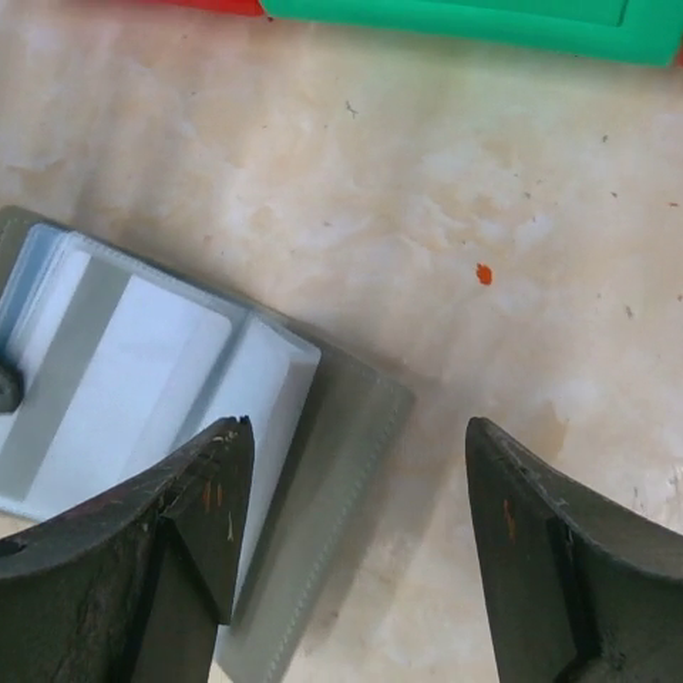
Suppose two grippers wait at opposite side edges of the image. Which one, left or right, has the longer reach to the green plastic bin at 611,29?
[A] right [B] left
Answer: [B] left
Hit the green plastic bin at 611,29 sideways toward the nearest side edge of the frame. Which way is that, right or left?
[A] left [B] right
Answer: [B] right
